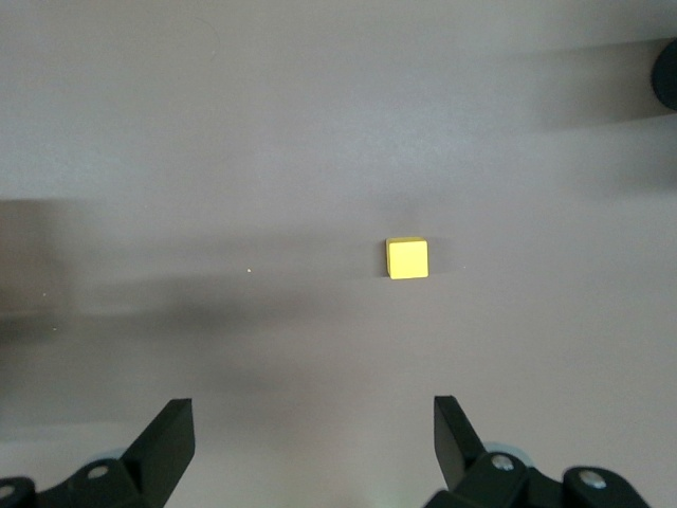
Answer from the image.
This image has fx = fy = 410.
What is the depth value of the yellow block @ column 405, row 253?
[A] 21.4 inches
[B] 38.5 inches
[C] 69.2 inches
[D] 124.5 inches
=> [A] 21.4 inches
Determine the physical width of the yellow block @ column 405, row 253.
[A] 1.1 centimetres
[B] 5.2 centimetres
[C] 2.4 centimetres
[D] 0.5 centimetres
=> [B] 5.2 centimetres
